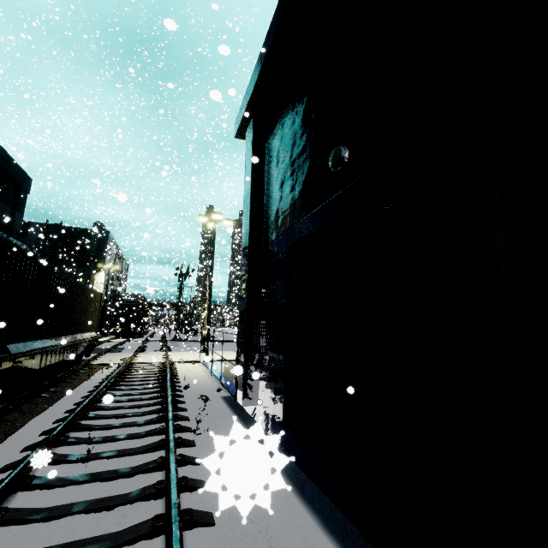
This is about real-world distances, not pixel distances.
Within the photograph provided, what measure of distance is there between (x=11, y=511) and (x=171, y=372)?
9.35m

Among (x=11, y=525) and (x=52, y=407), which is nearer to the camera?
(x=11, y=525)

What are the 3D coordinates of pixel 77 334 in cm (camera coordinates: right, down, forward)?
(-935, 287, 1304)

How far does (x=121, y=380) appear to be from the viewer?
35.9 ft

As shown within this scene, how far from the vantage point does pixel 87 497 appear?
3.79 m

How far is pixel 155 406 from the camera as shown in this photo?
25.9ft

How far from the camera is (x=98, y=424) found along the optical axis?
648 cm

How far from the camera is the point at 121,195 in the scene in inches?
101

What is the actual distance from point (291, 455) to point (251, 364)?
3.56m

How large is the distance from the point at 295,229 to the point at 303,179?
1234 mm

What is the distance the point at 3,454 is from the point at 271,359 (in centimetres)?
572

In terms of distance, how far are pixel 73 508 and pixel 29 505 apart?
628mm

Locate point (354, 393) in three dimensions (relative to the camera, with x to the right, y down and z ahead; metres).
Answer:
(1.45, 2.14, 4.90)

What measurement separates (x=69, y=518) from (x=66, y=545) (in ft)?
1.77

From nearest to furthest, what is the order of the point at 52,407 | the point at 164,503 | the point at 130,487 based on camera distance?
the point at 164,503
the point at 130,487
the point at 52,407

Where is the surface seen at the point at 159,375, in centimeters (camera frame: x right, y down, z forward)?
(-506, 449, 1212)

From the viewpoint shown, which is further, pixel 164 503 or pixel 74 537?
pixel 164 503

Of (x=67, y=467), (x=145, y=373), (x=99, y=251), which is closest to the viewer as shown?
(x=67, y=467)

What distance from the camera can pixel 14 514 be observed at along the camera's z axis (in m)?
3.29

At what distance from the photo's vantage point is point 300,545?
10.3 ft

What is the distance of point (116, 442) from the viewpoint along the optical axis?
5543 millimetres

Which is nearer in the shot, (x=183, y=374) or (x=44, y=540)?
(x=44, y=540)

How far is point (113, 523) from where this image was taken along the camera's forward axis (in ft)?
10.8
